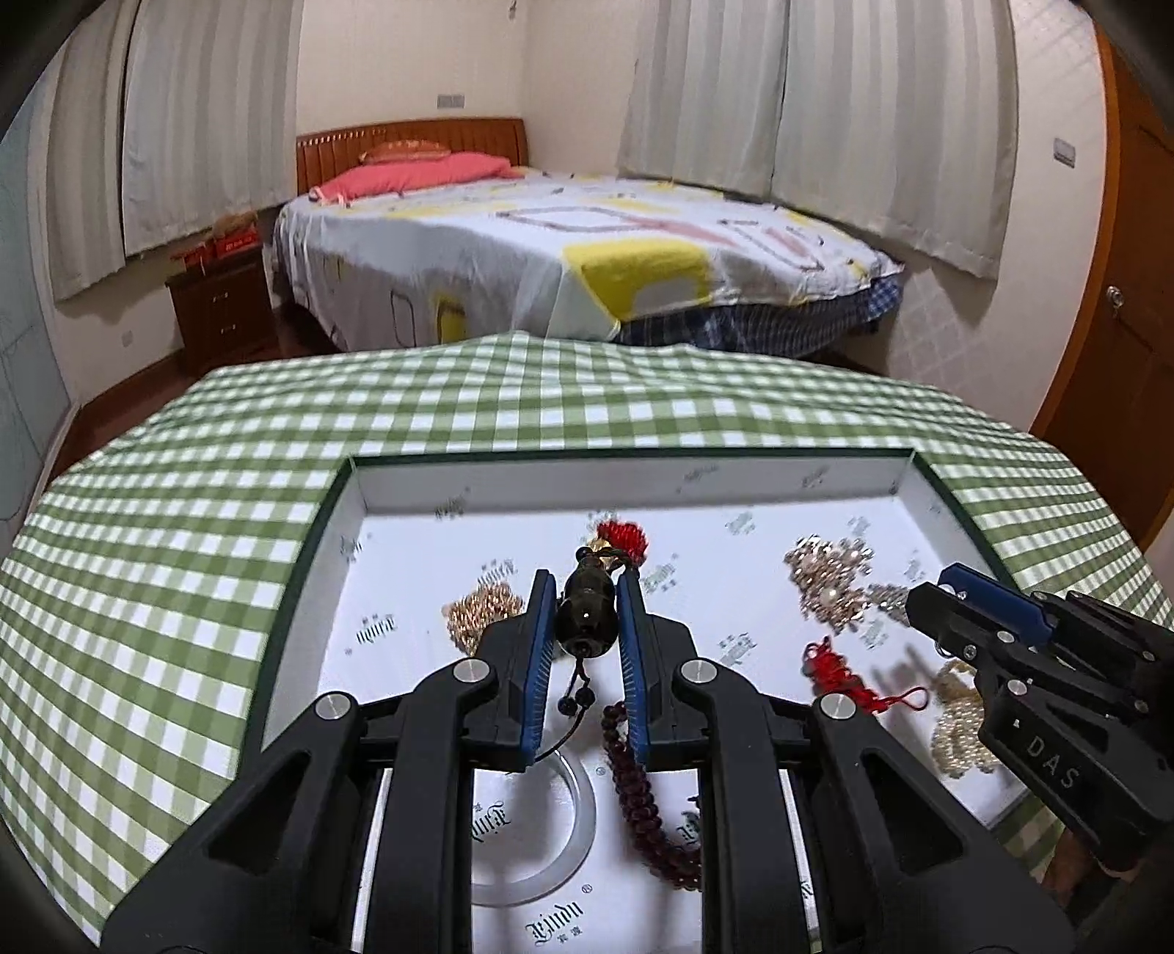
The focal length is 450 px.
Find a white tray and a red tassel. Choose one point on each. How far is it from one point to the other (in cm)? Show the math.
White tray: pixel (405, 534), depth ≈ 20.6 cm
Red tassel: pixel (625, 538), depth ≈ 20.2 cm
Gap in the image plane ≈ 10.6 cm
Depth gap = 20.6 − 20.2 = 0.4 cm
Distance = √(gap in the image plane² + depth gap²) = √(10.6² + 0.4²) = 10.6 cm
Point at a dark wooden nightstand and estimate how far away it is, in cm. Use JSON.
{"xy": [221, 299], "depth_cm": 129.1}
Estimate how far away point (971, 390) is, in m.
1.144
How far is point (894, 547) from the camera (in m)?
0.212
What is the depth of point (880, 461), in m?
0.232
